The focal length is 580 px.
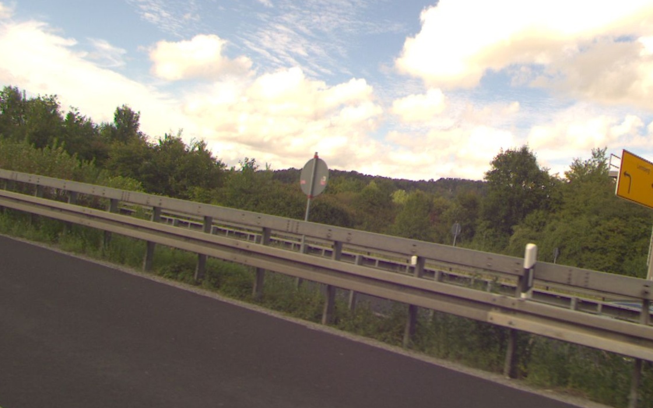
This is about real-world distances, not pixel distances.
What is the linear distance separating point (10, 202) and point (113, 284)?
615 centimetres

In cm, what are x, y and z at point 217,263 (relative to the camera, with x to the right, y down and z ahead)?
(-186, 100, 1055)

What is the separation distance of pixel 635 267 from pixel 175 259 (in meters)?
37.0

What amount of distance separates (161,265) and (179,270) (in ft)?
2.70

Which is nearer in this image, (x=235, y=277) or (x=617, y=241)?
(x=235, y=277)

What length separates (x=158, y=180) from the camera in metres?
43.5

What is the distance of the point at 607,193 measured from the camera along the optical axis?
47568 millimetres

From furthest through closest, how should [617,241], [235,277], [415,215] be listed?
[415,215] > [617,241] > [235,277]

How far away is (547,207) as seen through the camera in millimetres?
49892

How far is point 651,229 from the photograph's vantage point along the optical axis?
39453 millimetres

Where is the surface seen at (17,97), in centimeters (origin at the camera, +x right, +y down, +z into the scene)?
(-3893, -1320, 8105)

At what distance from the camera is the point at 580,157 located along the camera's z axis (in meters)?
50.1

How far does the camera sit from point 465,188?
57037 mm

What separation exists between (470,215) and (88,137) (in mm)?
47138

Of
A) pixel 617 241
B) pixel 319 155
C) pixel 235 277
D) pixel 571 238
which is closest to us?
pixel 235 277

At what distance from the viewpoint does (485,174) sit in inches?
2171

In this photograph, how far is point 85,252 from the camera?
37.6ft

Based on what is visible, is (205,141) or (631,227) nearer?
(631,227)

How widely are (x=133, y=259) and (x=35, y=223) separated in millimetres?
3343

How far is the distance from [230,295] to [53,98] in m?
83.3

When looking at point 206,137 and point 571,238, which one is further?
point 206,137

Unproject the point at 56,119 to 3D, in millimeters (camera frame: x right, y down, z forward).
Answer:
(-31167, -9621, 73839)

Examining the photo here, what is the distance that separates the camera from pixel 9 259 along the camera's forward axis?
9.08 metres
